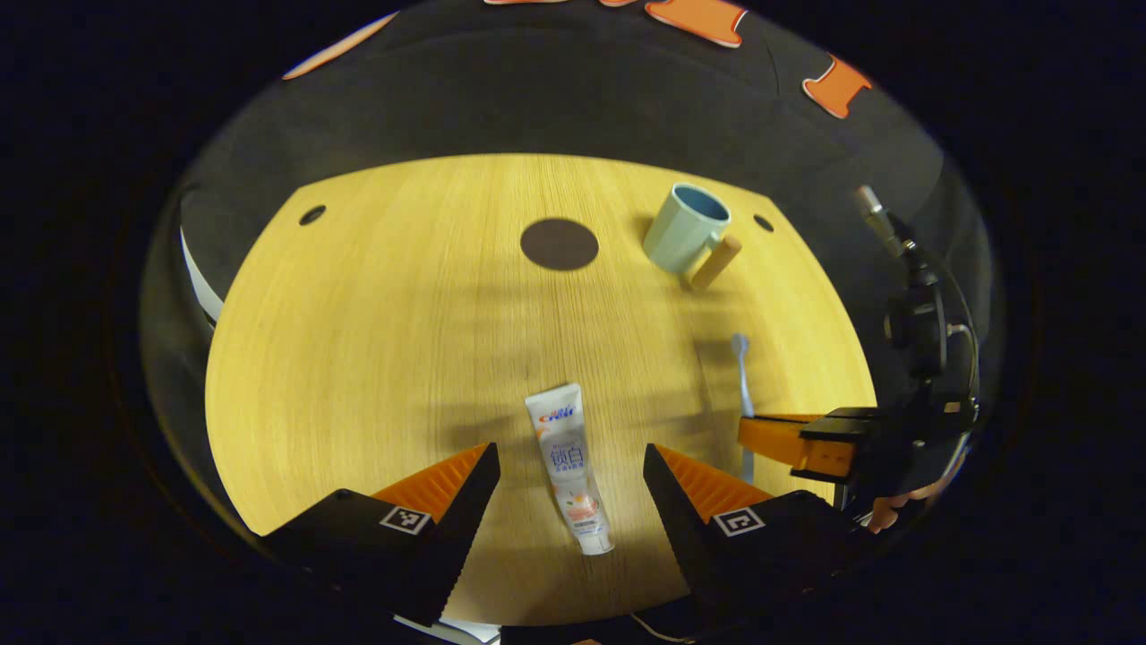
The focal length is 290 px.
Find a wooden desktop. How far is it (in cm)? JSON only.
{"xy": [358, 340], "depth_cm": 24.1}
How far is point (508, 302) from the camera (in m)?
0.29
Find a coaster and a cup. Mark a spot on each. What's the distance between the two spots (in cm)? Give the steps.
Coaster: at (560, 245), depth ≈ 34.5 cm
Cup: at (686, 227), depth ≈ 28.9 cm
Offset in the image plane ≈ 14.5 cm
Depth offset = 34.5 − 28.9 = 5.6 cm
Straight-line distance = √(offset in the image plane² + depth offset²) = √(14.5² + 5.6²) = 15.5 cm
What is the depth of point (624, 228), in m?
0.38
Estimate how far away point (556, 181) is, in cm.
42.3
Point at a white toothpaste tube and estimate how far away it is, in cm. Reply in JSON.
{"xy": [569, 466], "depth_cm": 20.3}
